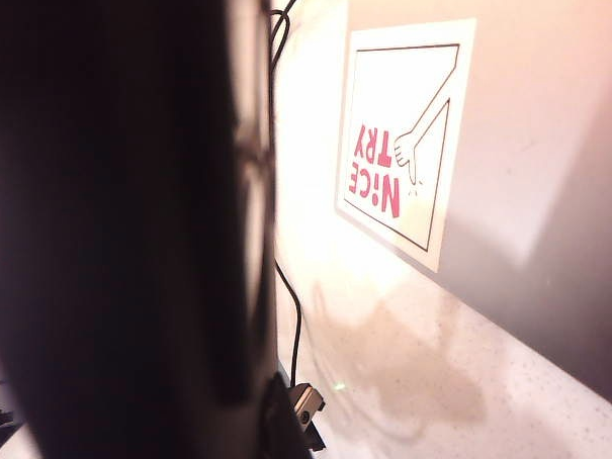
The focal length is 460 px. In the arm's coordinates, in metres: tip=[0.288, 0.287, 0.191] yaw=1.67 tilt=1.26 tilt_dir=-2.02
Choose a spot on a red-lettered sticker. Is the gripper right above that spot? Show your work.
Red-lettered sticker: pixel (395, 136)
Spot straight below the gripper: (565, 353)
Error right in the picture ~ -0.081 m
Error up in the picture ~ 0.068 m
Picture right, in the arm's axes = (cos(yaw), sin(yaw)) = (cos(1.67), sin(1.67)) = (-0.099, 0.995)
Picture up, in the arm's axes = (-sin(yaw), cos(yaw)) = (-0.995, -0.099)
Move = error right * picture right + error up * picture up = -0.081 * (-0.099, 0.995) + 0.068 * (-0.995, -0.099) = (-0.060, -0.087) m
Target = tip + move = (0.288, 0.287) + (-0.060, -0.087) = (0.228, 0.200) m
Length of the move = sqrt((-0.060)**2 + (-0.087)**2) = 0.106 m
Lined up (within 0.02 m)? 0.106 >= 0.02, so no
